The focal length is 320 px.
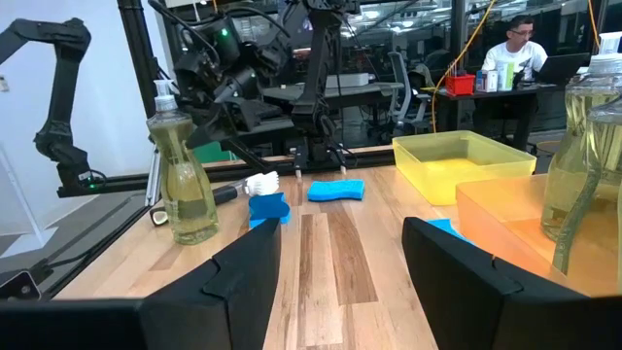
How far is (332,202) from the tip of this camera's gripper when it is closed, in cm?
48.7

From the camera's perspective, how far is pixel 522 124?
269.7cm

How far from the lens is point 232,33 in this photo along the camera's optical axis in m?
0.530

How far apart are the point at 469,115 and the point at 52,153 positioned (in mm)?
2962

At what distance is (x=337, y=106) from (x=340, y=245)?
0.759m

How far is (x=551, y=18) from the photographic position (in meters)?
3.237

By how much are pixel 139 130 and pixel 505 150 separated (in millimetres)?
3904

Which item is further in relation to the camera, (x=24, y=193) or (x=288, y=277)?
(x=24, y=193)

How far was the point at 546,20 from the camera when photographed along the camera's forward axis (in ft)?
10.634

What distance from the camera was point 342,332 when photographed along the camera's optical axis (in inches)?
12.22

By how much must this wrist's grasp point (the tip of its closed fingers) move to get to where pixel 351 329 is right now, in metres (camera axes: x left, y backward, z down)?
(-0.024, -0.204, 0.134)

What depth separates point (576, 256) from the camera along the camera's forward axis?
0.267 metres

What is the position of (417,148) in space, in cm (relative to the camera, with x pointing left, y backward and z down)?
(-23.9, -75.0, -6.7)

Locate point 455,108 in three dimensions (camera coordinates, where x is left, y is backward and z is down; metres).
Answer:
(-1.138, -2.581, -0.558)

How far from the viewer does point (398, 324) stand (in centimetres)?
31.7

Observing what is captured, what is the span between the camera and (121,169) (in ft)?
11.433

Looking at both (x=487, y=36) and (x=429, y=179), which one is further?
(x=487, y=36)

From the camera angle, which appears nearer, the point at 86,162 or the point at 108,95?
the point at 86,162

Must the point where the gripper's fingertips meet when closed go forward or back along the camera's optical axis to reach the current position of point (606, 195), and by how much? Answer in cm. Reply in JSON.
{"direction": "forward", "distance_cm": 13.3}

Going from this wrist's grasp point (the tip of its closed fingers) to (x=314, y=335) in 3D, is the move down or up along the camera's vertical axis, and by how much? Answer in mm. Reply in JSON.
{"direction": "down", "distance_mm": 139}

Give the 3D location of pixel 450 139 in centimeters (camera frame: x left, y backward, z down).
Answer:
(-31.9, -75.1, -8.8)

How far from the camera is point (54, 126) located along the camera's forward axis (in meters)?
0.740

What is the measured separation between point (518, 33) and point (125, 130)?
4.117 meters

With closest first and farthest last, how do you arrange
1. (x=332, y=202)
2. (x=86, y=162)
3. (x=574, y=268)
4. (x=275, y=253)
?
1. (x=275, y=253)
2. (x=574, y=268)
3. (x=332, y=202)
4. (x=86, y=162)

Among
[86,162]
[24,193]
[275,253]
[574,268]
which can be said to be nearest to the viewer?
[275,253]

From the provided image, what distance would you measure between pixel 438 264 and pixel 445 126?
288.0cm

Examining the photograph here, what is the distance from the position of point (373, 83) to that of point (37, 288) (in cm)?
122.1
